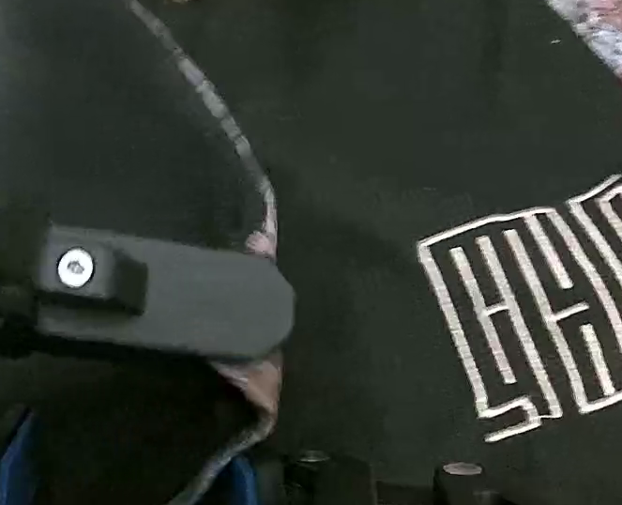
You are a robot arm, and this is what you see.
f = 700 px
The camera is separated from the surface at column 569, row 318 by 21 cm.
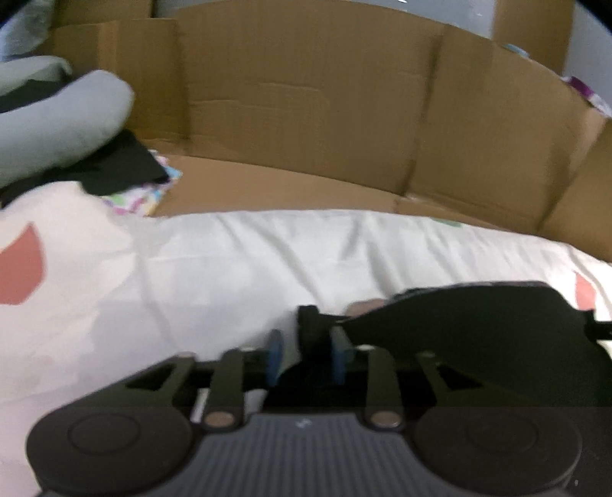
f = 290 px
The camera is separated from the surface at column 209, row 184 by 30 cm.
